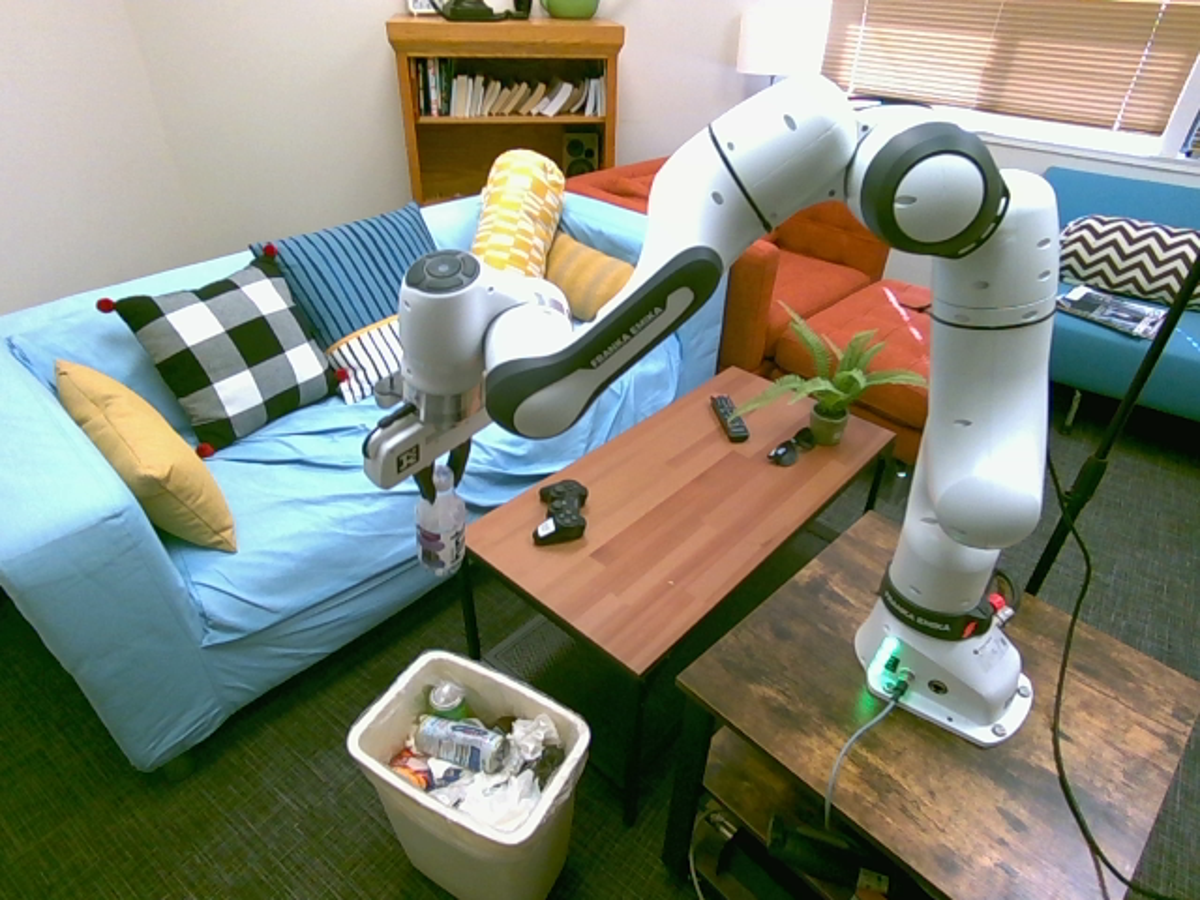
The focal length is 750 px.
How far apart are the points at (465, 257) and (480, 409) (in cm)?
21.4
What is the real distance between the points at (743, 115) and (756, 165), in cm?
4.8
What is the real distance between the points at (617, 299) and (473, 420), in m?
0.29
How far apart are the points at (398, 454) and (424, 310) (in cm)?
18.4
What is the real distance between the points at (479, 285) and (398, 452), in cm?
21.5
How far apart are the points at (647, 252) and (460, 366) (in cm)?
22.7
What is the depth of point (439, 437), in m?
0.86
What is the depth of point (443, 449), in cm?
87.9
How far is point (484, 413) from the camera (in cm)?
90.2
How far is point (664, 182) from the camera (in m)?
0.68
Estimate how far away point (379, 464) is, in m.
0.81
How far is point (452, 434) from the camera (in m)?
0.88
